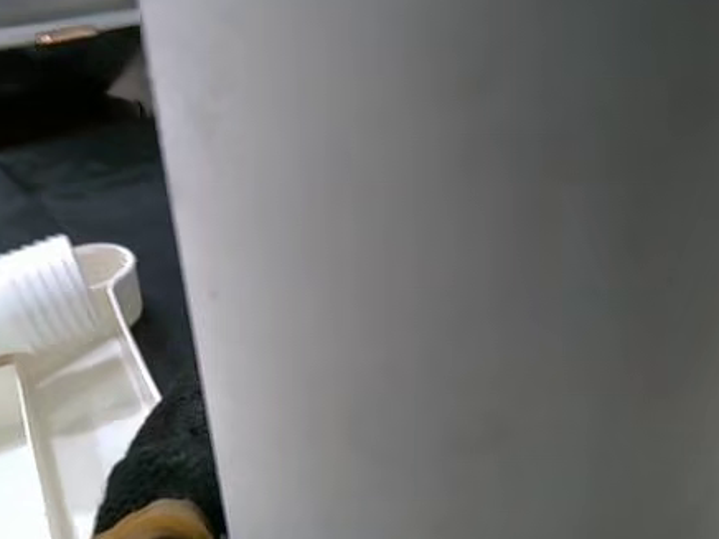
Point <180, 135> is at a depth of 5.1 centimeters.
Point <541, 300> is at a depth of 4.5 centimeters.
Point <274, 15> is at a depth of 4.1 centimeters.
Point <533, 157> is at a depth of 4.1 centimeters.
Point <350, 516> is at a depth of 5.7 centimeters.
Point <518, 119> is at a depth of 4.0 centimeters.
